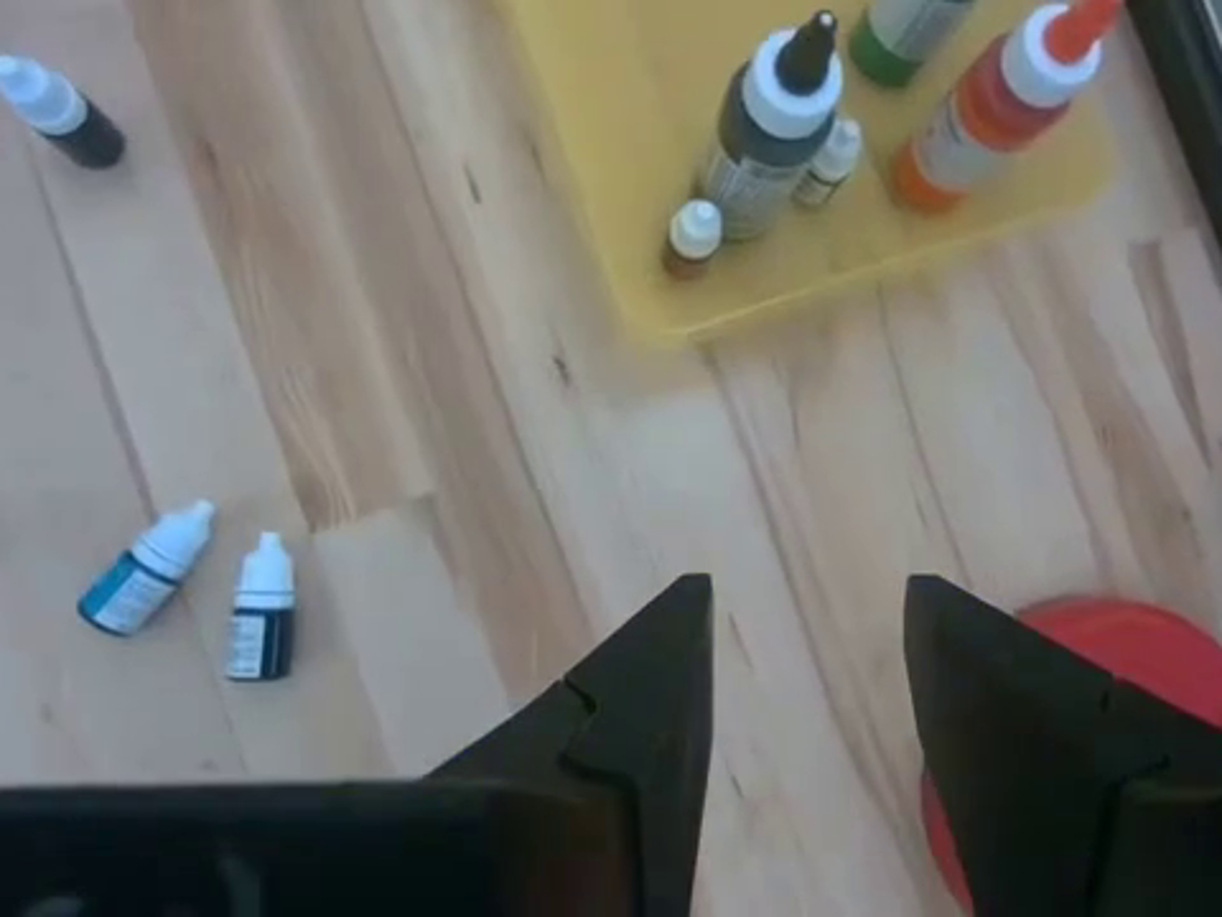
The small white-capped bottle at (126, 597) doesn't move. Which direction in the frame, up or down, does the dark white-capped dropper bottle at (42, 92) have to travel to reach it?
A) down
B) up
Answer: A)
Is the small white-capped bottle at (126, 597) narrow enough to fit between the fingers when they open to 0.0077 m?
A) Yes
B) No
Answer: B)
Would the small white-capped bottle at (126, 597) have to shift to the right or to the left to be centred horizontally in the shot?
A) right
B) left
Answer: A)
